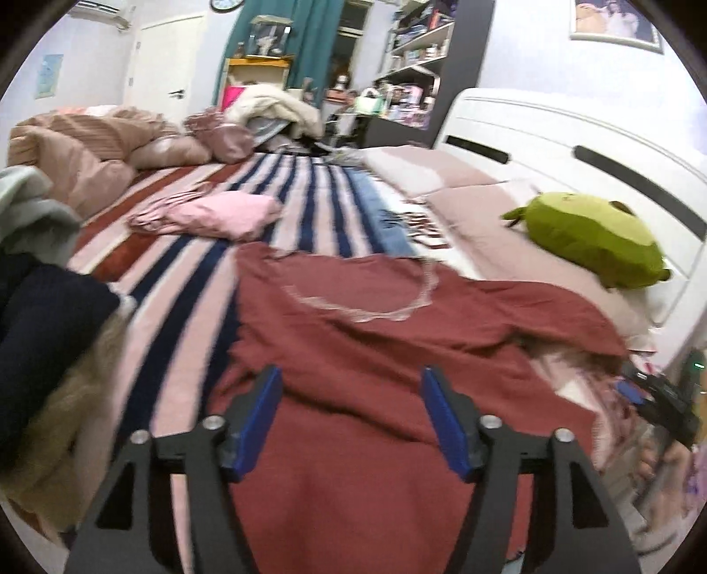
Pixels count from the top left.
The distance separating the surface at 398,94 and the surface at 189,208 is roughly 84.6 in.
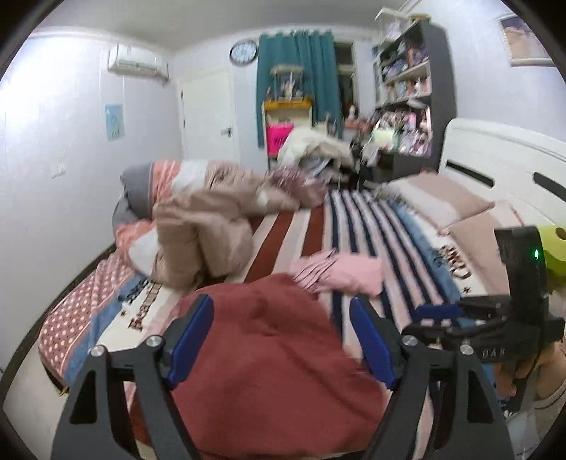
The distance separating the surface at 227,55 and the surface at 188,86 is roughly 30.6 in.
